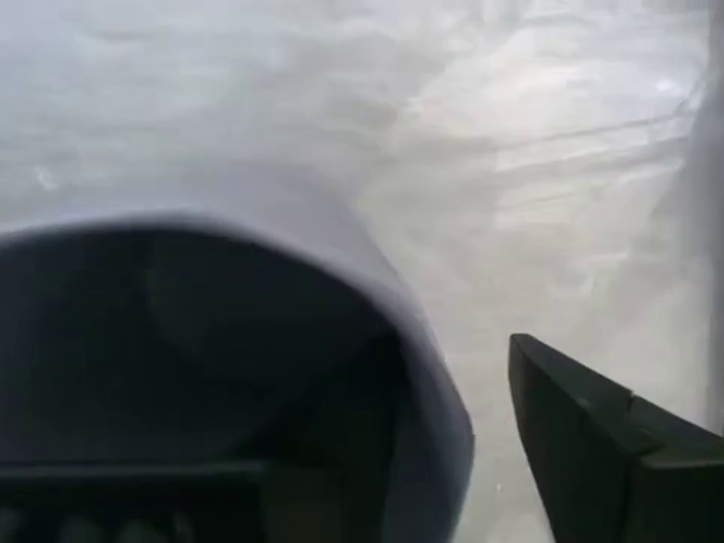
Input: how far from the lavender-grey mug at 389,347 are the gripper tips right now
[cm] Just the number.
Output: 2
